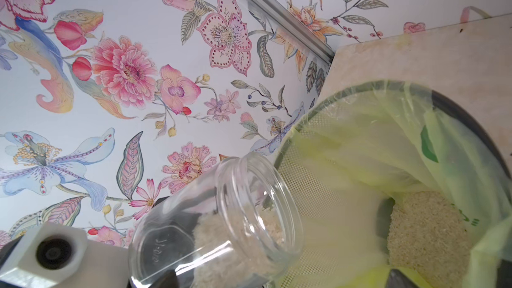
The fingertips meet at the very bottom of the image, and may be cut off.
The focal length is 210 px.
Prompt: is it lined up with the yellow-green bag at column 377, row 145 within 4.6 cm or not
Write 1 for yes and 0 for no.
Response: 0

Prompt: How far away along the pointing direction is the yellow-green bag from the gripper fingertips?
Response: around 17.1 cm

